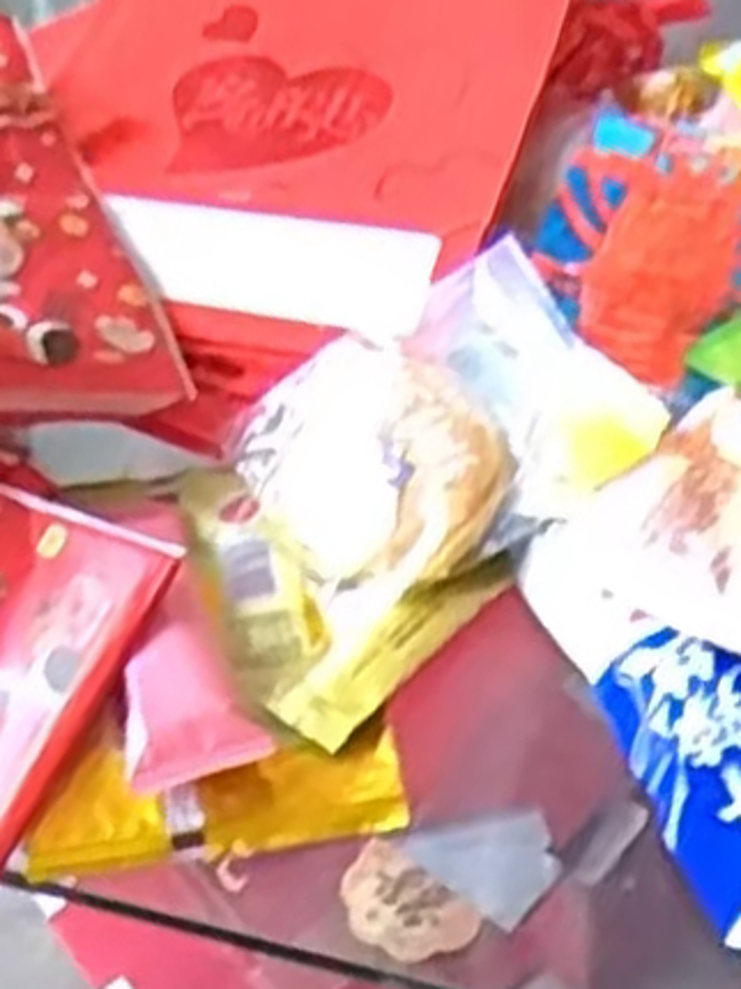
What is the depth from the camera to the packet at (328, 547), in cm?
51.7
